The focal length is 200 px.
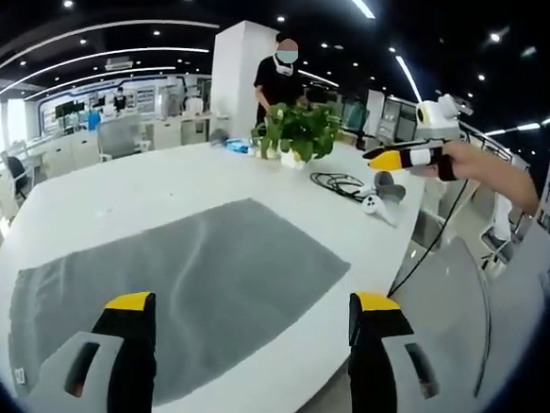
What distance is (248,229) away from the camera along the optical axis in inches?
17.69

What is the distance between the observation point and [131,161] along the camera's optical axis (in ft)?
2.54

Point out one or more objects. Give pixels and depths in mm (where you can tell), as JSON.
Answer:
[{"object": "grey chair", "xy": [452, 305]}, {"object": "coiled black cable", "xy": [339, 182]}, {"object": "grey towel", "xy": [192, 282], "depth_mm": 293}, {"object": "person", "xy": [277, 74], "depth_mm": 1508}, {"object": "pale controller", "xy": [381, 201], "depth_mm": 571}, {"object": "white table", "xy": [126, 187], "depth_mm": 546}]

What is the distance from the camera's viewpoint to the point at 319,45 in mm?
3392

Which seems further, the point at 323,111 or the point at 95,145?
the point at 95,145

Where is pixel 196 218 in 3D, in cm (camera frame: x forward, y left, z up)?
(45.2, 18.6, -3.0)

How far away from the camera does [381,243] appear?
0.47 metres

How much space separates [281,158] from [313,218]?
0.47 metres

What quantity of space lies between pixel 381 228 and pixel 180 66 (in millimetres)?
7030

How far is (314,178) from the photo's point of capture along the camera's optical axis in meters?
0.81

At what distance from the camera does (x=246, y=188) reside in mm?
633

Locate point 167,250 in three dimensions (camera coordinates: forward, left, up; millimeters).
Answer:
(343, 208, -87)

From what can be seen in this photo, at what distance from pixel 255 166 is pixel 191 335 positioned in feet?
2.31

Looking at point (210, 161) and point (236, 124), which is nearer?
point (210, 161)

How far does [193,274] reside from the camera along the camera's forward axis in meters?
0.31

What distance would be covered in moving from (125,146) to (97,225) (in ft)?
6.74

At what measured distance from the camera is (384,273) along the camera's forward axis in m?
0.37

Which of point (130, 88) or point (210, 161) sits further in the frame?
point (130, 88)
